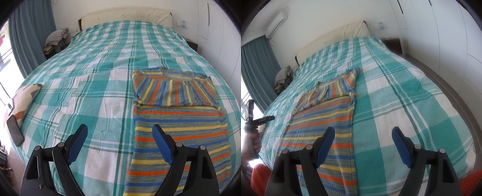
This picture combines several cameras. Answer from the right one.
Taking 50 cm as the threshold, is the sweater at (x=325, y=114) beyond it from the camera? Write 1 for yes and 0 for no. 0
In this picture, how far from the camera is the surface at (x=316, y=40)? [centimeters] Its depth is about 135.8 cm.
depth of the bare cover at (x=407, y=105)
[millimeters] About 205 mm.
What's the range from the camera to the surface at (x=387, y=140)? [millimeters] 169 mm, roughly.
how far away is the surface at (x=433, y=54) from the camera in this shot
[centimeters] That's 75.8 cm.
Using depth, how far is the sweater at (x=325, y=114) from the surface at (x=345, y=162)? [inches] Somewhere around 7.2 in.
